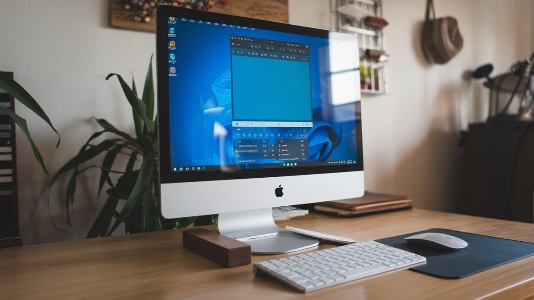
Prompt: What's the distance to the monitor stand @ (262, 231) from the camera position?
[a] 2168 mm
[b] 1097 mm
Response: b

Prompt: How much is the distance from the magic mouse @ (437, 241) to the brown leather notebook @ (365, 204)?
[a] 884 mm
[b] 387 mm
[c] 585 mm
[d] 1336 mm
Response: b

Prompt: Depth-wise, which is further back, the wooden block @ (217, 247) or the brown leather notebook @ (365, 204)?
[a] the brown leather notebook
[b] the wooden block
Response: a

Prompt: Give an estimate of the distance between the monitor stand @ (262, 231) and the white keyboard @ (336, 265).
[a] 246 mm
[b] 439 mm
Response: a

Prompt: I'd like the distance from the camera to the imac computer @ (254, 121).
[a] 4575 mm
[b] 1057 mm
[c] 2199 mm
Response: b

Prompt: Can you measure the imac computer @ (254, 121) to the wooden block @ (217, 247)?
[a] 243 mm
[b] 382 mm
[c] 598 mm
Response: a

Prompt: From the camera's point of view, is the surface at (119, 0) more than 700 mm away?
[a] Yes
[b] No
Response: a

